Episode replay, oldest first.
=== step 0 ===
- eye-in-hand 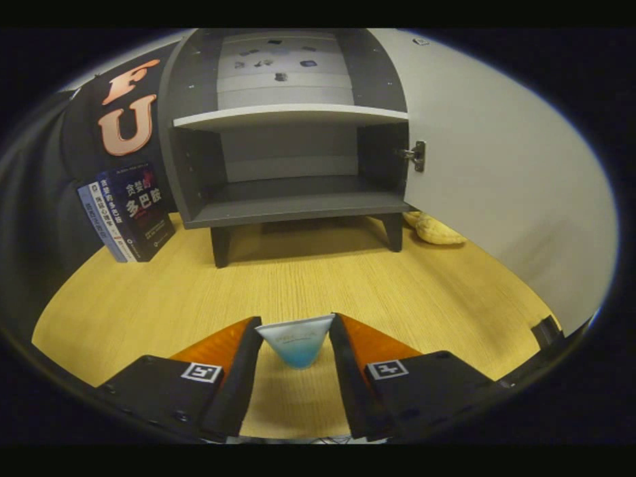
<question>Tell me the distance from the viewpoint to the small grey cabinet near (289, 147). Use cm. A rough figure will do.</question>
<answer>Approx. 60 centimetres.</answer>
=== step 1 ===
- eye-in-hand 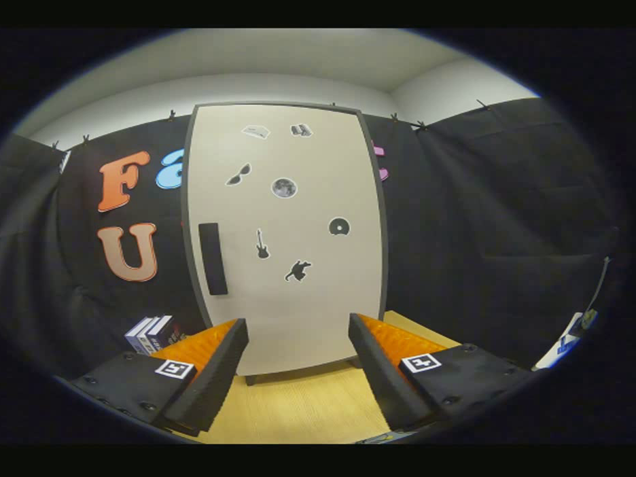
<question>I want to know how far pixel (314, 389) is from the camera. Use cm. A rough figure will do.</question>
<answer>Approx. 46 centimetres.</answer>
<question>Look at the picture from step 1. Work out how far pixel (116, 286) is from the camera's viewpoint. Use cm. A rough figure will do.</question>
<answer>Approx. 64 centimetres.</answer>
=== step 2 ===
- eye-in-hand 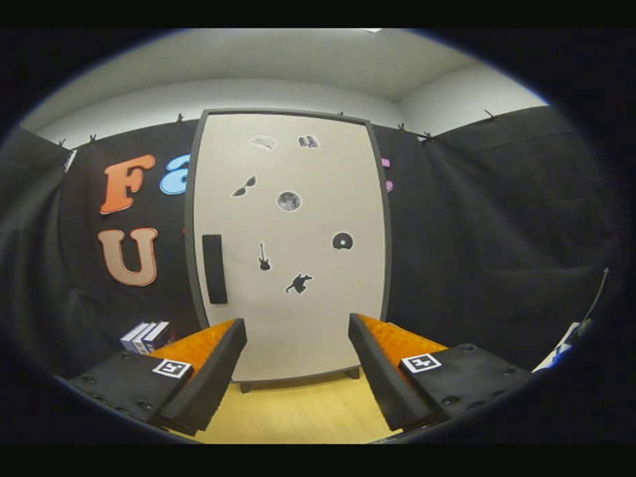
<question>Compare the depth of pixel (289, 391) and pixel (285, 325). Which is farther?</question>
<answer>Pixel (289, 391).</answer>
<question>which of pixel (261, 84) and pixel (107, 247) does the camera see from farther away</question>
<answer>Pixel (261, 84).</answer>
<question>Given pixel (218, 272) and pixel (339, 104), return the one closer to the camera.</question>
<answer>Pixel (218, 272).</answer>
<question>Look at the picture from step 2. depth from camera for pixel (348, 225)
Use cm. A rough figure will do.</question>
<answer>Approx. 41 centimetres.</answer>
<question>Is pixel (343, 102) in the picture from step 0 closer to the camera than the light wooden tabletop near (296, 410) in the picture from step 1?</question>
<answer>No.</answer>
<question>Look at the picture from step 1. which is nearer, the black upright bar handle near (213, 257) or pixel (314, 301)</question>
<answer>The black upright bar handle near (213, 257).</answer>
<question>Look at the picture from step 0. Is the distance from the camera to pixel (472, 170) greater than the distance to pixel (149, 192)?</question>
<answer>No.</answer>
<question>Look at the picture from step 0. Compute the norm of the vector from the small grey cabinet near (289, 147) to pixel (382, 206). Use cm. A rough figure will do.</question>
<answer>Approx. 37 centimetres.</answer>
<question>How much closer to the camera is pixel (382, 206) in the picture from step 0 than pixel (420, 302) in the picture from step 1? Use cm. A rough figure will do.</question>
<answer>70 centimetres.</answer>
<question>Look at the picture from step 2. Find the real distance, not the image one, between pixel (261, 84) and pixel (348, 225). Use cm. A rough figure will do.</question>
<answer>Approx. 216 centimetres.</answer>
